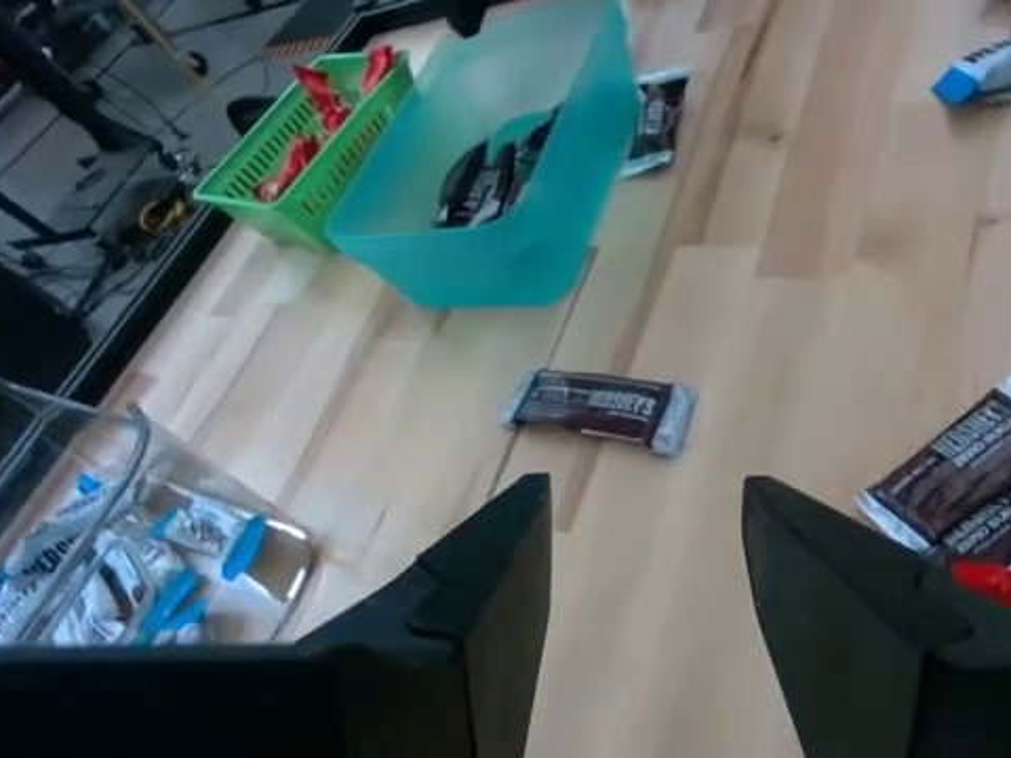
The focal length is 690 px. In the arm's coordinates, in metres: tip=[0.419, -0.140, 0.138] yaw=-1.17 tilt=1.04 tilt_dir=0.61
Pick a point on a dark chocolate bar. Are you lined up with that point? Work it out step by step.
Dark chocolate bar: pixel (592, 403)
Going straight down, the gripper lands at: (771, 700)
Error right in the picture ≈ -0.056 m
Error up in the picture ≈ 0.122 m
Picture right, in the arm's axes = (cos(yaw), sin(yaw)) = (cos(-1.17), sin(-1.17)) = (0.390, -0.921)
Picture up, in the arm's axes = (-sin(yaw), cos(yaw)) = (0.921, 0.390)
Move = error right × picture right + error up × picture up = -0.056 × (0.390, -0.921) + 0.122 × (0.921, 0.390) = (0.091, 0.099) m
New position = tip + move = (0.419, -0.140) + (0.091, 0.099) = (0.510, -0.041) m
Distance to move = √(0.091² + 0.099²) = 0.134 m
Lined up (within 0.02 m)? 0.134 ≥ 0.02, so no
